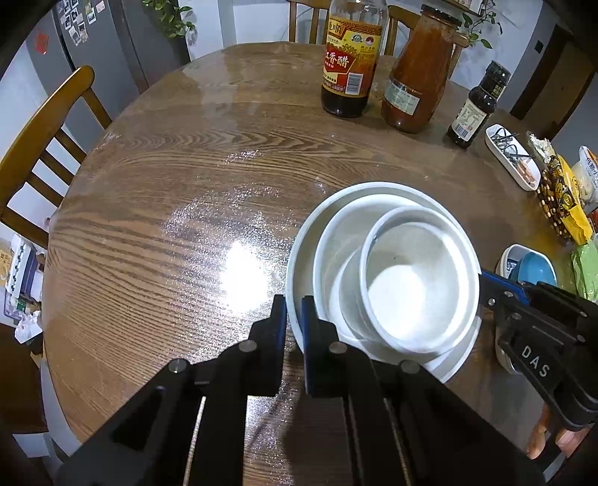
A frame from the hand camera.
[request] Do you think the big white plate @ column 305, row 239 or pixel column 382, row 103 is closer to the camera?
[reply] the big white plate @ column 305, row 239
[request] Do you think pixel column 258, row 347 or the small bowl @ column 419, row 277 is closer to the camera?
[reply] pixel column 258, row 347
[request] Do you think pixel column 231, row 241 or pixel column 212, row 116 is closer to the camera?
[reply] pixel column 231, row 241
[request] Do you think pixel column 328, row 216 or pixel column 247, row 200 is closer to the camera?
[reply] pixel column 328, row 216
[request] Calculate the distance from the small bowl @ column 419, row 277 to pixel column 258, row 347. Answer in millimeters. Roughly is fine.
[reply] ~115 mm
